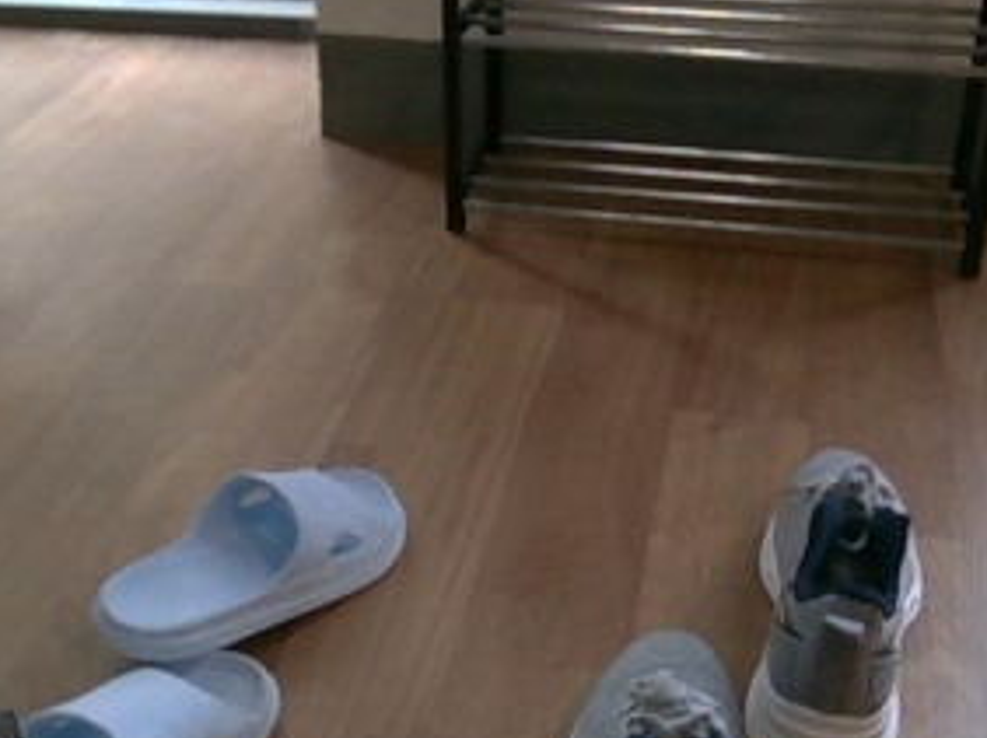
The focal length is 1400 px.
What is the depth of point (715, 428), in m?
1.053
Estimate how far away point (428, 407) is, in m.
1.078
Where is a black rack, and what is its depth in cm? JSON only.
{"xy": [866, 197], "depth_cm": 142.5}
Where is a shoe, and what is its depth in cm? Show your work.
Position in the image: (845, 575)
Endpoints: (779, 611), (908, 623)
Span in pixels = √((908 - 779)² + (623 - 611)²) = 130 px
Real span ≈ 6.8 cm
Depth = focal length · real span / span in pixels = 1400 · 6.8 / 130 = 73.2 cm
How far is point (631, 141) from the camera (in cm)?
153.0
